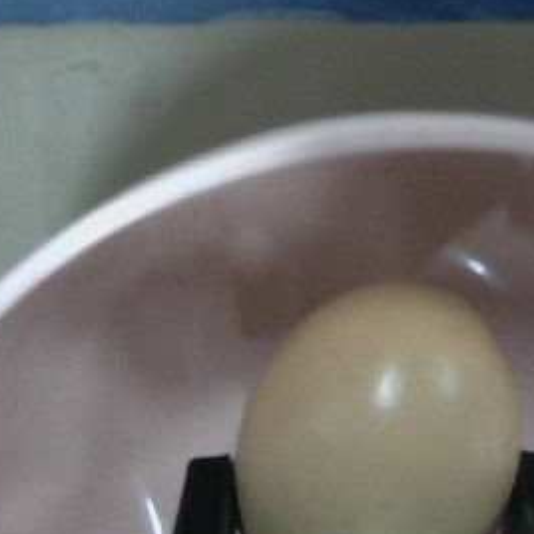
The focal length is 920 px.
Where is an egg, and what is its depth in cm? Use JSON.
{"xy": [379, 429], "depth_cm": 14.2}
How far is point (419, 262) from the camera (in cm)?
17.5
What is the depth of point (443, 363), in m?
0.144
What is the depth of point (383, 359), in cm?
14.5
